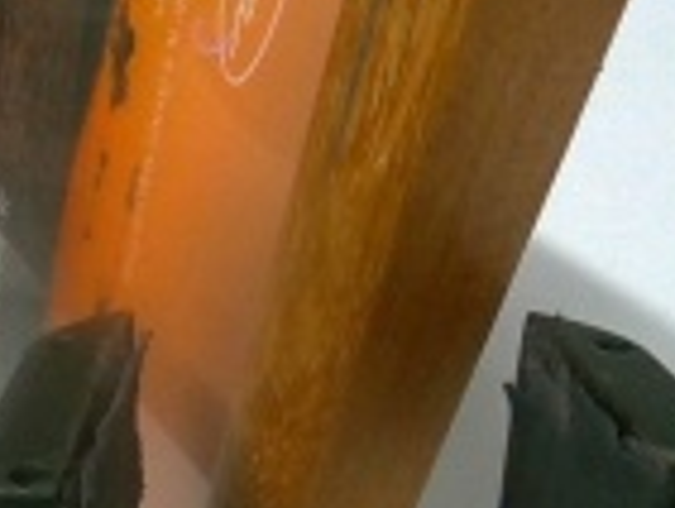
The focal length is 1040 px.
<question>Could you estimate how far the point at x=409, y=347 is from the camera? Tell me briefly.</question>
<answer>I'd estimate 7.9 cm.</answer>
<question>Determine the distance from the point at x=586, y=251 to the point at x=409, y=347. Tell me briefly.</question>
<answer>Approximately 17.7 cm.</answer>
<question>Depth of the point at x=284, y=400 from the viewer? Tell me briefly.</question>
<answer>The depth is 7.8 cm.</answer>
<question>What's the z-distance of the point at x=586, y=280 from the camera? Tell me briefly.</question>
<answer>Looks like 24.2 cm.</answer>
<question>What's the length of the vector from the point at x=289, y=256 to the point at x=586, y=280? Tell me briefly.</question>
<answer>Roughly 17.7 cm.</answer>
<question>How far from the camera would you say the point at x=586, y=251 is? Tell me briefly.</question>
<answer>I'd say 24.8 cm.</answer>
<question>I want to know how far the point at x=284, y=400 is from the point at x=251, y=462. Tell me briefly.</question>
<answer>Somewhere around 0.8 cm.</answer>
